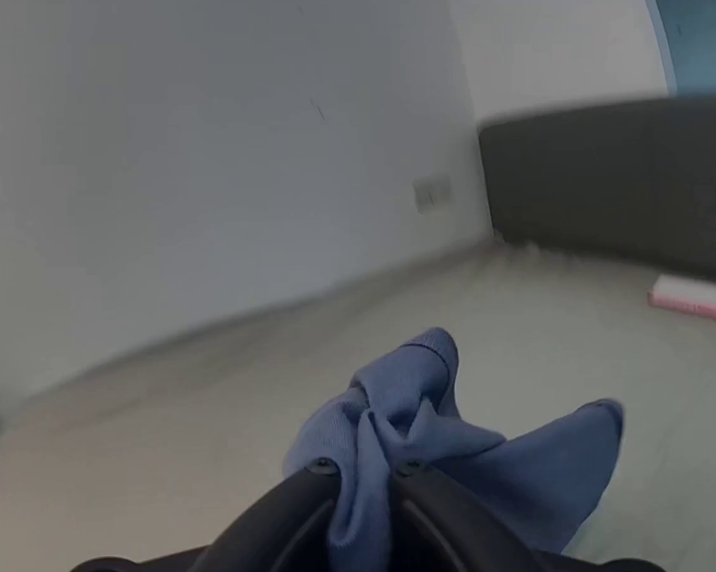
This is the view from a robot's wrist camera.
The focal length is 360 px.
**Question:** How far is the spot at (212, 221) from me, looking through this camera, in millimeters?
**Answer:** About 1065 millimeters

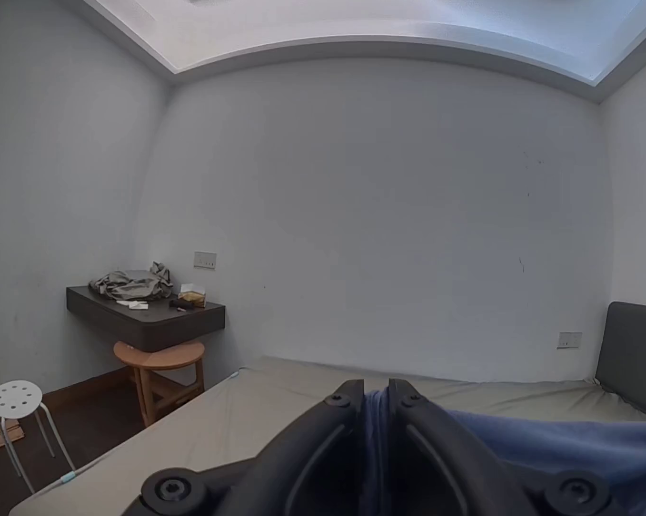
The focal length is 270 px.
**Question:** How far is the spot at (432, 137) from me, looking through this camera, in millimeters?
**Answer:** About 1270 millimeters

